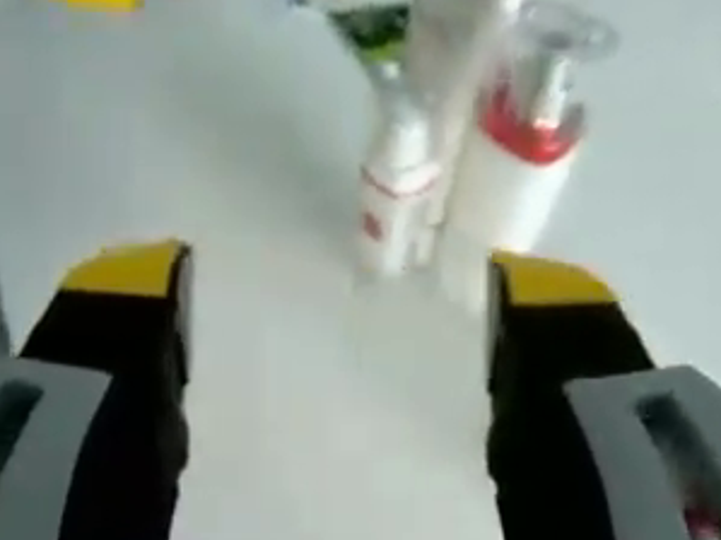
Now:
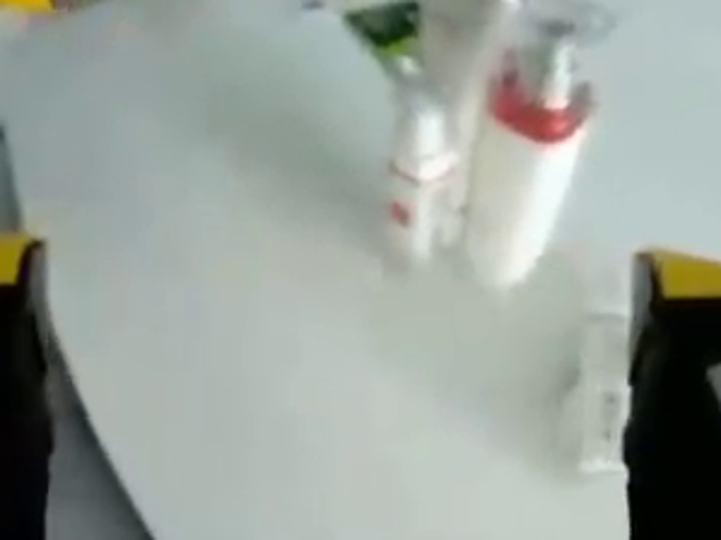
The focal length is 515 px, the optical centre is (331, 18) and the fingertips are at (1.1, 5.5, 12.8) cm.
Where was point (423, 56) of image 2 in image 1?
[409, 63]
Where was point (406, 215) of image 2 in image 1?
[378, 228]
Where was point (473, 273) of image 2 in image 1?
[447, 293]
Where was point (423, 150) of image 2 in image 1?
[402, 161]
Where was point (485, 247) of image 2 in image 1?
[462, 267]
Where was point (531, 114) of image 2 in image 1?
[521, 132]
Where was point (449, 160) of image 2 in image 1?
[430, 173]
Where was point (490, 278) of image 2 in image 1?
[465, 299]
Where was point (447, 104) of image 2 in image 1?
[432, 115]
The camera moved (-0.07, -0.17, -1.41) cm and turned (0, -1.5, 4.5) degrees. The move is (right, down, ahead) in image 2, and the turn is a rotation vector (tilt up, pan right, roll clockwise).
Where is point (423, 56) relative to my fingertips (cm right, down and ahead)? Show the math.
In image 1: (409, 63)
Lens distortion: small
With the camera's turn undone = (409, 63) rotated by (0, 1.5, -4.5) degrees = (426, 56)
Parallax in x = 426 - 423 = 3 px, too small to triangulate
Depth ≈ 24.8 cm
Right of the camera = (x - centre x) × depth / focal length = (423 - 331) × 24.8 / 515 = 4.4 cm
Down from the camera = (y - centre y) × depth / focal length = (56 - 18) × 24.8 / 515 = 1.8 cm
From the fingertips = (right, down, depth) - fingertips = (4.4, 1.8, 24.8) - (1.1, 5.5, 12.8) = (3.3, -3.7, 12.0) cm
If I closed now, would that point be between the fingertips? no
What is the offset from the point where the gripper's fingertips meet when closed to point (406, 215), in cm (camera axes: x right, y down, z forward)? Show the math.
In image 1: (378, 228)
Lens distortion: small
With the camera's turn undone = (378, 228) rotated by (0, 1.5, -4.5) degrees = (408, 224)
Parallax in y = 224 - 215 = 9 px, too small to triangulate
Depth ≈ 24.0 cm
Right of the camera ≈ 3.7 cm
Down from the camera ≈ 9.8 cm
From the fingertips = (right, down, depth) - fingertips = (3.7, 9.8, 24.0) - (1.1, 5.5, 12.8) = (2.6, 4.3, 11.2) cm
If I closed now, would that point be between the fingertips? no
